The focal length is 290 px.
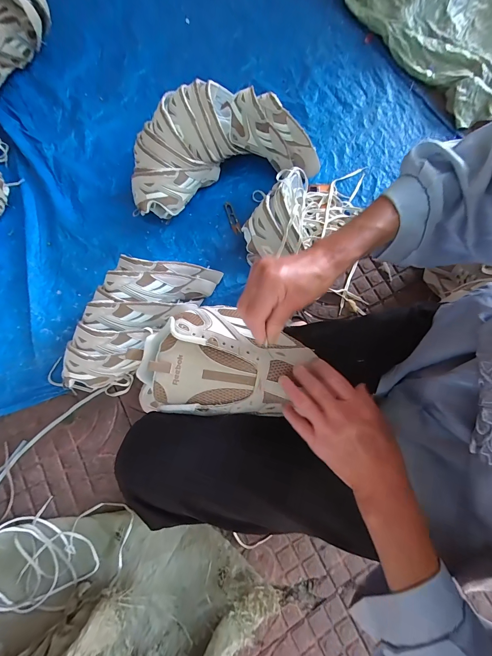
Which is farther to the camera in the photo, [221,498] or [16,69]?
[16,69]

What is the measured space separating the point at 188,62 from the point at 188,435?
1.124 m

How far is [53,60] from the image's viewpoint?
882mm

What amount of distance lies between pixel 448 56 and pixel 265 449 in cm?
120.9

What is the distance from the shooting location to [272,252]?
67.1 centimetres

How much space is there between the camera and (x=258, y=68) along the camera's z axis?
0.928m

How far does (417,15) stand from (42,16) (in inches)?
44.35

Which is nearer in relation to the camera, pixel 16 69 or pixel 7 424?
pixel 7 424

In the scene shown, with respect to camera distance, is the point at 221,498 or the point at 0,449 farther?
the point at 0,449

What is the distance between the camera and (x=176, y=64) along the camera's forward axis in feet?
2.920

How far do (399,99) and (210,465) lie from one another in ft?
3.751

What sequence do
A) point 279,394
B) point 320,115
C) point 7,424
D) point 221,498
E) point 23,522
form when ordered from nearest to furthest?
point 221,498 < point 279,394 < point 23,522 < point 7,424 < point 320,115

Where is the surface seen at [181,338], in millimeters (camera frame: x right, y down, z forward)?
(-75, 12, 332)

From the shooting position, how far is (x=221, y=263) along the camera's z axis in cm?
75.3

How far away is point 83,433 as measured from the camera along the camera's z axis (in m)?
0.667

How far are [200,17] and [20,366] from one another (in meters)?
1.155

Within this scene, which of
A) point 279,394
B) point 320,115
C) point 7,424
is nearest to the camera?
point 279,394

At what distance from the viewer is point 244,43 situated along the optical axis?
930 millimetres

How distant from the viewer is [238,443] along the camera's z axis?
12.12 inches

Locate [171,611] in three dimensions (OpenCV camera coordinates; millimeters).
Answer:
(-145, 552, 556)

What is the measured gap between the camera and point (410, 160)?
29.0 cm

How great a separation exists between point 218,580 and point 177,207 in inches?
31.90

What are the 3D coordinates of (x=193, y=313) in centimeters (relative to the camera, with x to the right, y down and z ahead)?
(-6.9, -1.9, 37.5)
